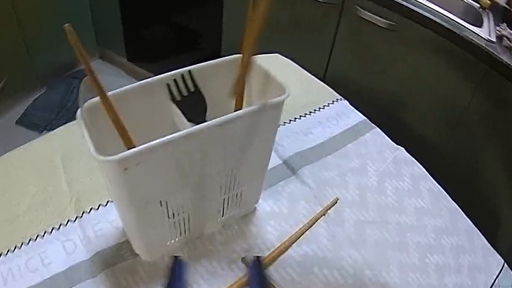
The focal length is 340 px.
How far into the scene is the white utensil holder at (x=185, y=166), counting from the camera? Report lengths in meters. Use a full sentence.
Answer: From where the picture was taken, the white utensil holder at (x=185, y=166) is about 0.226 metres away.
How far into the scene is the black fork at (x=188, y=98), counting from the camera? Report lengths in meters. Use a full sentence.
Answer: From where the picture was taken, the black fork at (x=188, y=98) is about 0.259 metres away.
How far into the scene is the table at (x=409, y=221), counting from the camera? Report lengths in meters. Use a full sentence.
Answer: From where the picture was taken, the table at (x=409, y=221) is about 0.350 metres away.
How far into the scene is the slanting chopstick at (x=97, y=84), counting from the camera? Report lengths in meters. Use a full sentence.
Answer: From where the picture was taken, the slanting chopstick at (x=97, y=84) is about 0.201 metres away.
